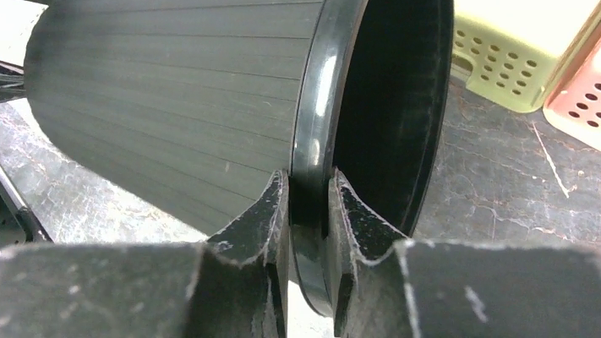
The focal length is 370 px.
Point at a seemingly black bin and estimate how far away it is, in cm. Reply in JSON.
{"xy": [226, 68], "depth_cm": 15.8}
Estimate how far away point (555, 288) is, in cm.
3.2
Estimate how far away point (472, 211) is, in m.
0.313
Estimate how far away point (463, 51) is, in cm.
31.4
